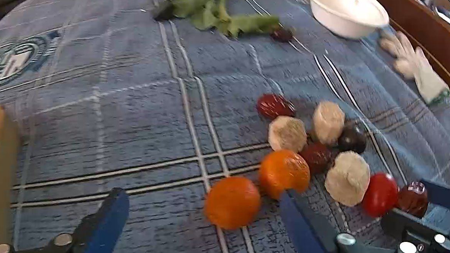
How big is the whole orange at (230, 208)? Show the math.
True size ≈ 3.1 cm
Opposite edges: (221, 227), (245, 177)
Size in pixels = sqrt((245 - 221)^2 + (227 - 177)^2) = 55 px
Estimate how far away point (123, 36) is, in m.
0.271
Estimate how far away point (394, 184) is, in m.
0.122
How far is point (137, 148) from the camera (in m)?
0.167
